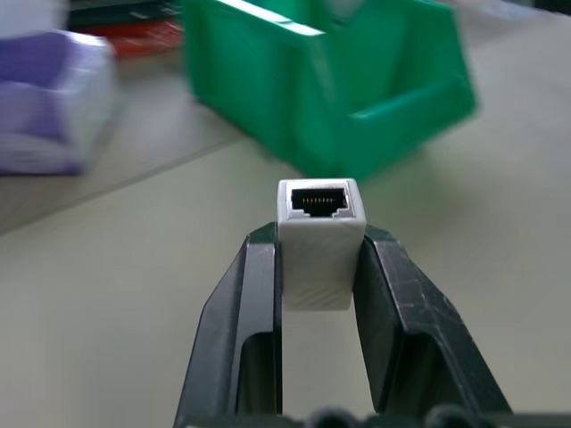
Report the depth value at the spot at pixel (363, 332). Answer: 8.0 cm.
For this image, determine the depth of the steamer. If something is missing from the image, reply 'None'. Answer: None
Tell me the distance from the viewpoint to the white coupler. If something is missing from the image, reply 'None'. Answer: 8.4 cm.
